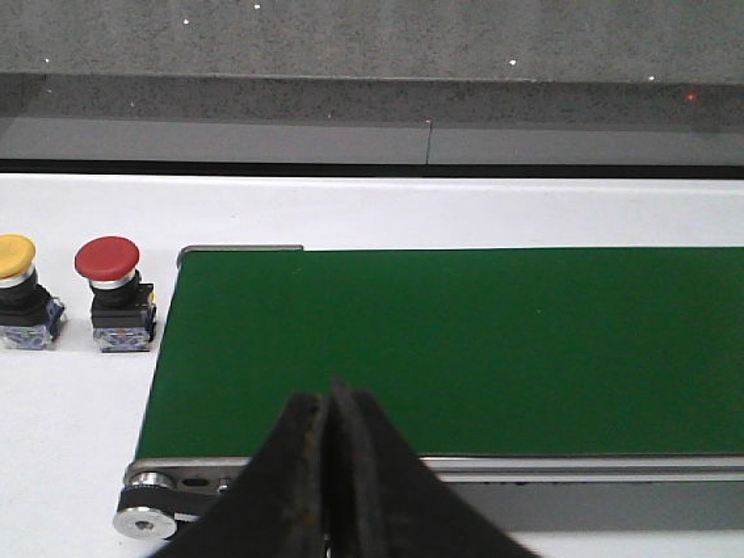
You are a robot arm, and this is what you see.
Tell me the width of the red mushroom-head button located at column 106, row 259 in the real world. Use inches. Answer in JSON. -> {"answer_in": 1.5}
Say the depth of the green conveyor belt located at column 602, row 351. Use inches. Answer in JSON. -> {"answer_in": 13.6}
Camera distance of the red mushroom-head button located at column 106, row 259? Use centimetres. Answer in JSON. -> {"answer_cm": 39.4}
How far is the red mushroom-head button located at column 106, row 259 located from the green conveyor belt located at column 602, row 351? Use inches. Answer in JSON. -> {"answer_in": 11.4}
